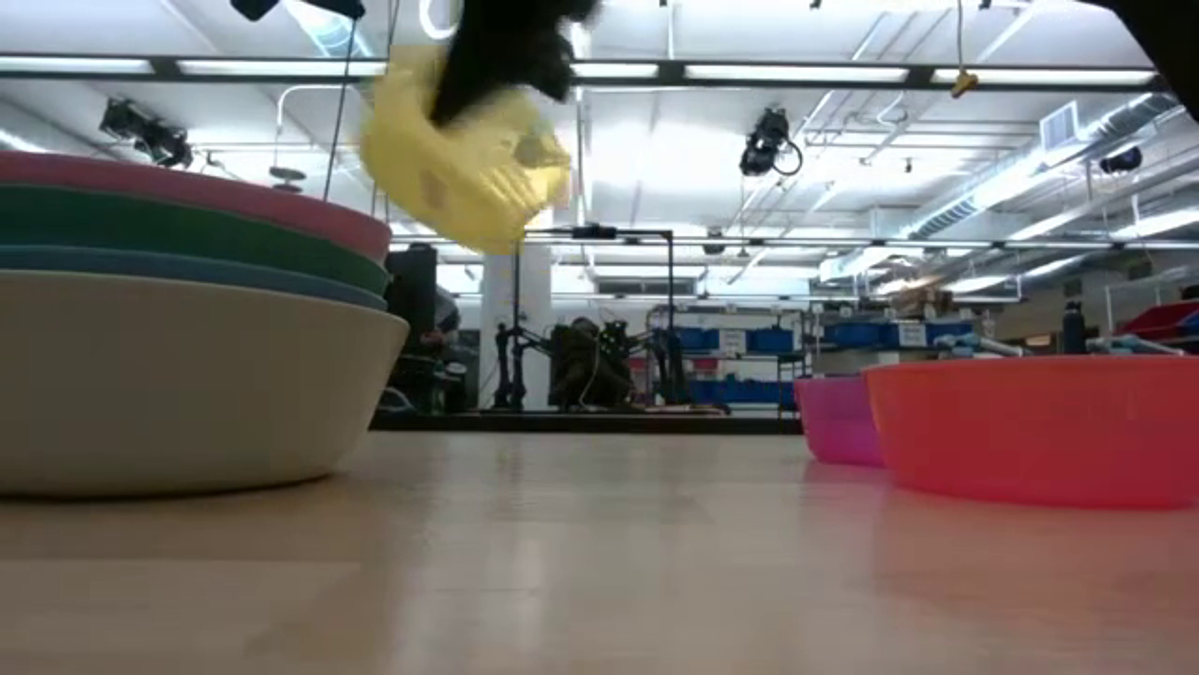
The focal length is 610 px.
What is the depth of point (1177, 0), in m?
0.34
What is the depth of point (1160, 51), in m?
0.36
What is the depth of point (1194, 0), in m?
0.34
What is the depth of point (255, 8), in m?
0.48
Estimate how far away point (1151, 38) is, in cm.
36.2
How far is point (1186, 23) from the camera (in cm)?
34.4
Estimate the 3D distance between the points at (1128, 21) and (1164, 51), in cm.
2.7
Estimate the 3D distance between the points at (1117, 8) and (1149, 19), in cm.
1.8
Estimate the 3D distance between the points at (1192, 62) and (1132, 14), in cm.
4.3
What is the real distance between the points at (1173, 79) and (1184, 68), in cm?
0.8
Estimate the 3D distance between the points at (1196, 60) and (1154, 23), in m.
0.03
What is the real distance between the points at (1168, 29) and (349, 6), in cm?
53.0
